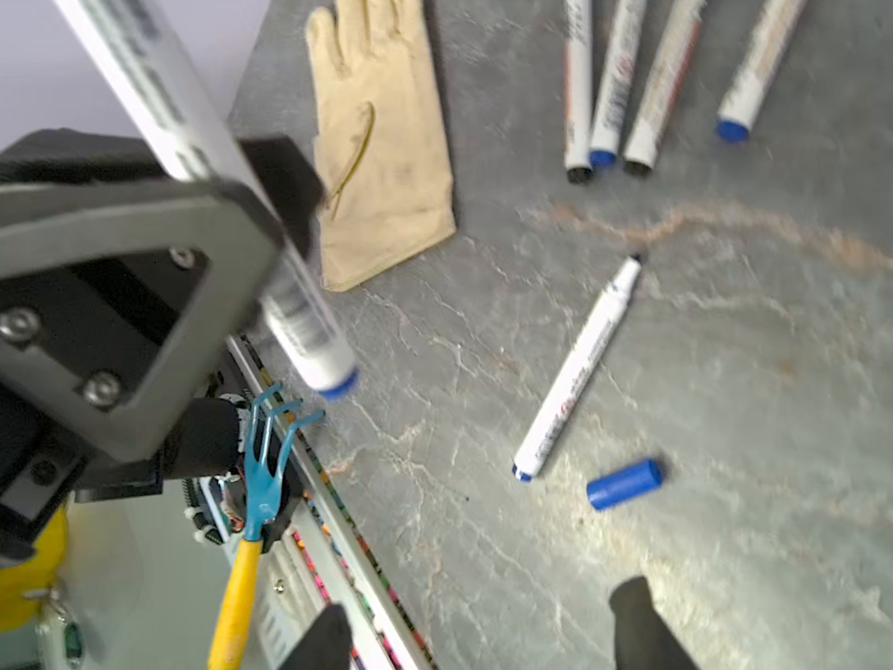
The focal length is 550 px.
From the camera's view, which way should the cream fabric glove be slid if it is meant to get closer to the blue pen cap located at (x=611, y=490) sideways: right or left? right
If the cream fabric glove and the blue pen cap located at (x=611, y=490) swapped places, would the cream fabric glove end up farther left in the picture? no
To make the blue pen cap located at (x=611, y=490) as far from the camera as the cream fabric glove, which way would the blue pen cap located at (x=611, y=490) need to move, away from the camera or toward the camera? away from the camera
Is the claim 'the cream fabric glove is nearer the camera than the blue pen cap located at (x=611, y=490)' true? no
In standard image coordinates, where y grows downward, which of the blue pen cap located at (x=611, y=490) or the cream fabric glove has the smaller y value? the cream fabric glove
